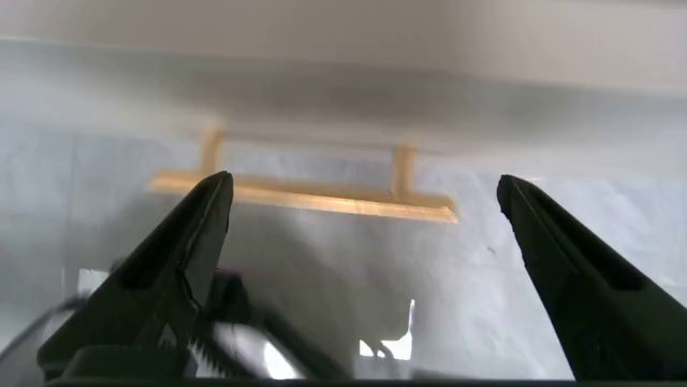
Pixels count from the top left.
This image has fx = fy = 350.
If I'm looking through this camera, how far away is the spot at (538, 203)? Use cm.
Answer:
The depth is 10.5 centimetres.
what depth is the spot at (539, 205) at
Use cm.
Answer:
10.4 centimetres from the camera.
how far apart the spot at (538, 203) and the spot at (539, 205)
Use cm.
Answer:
I get 0.1 centimetres.
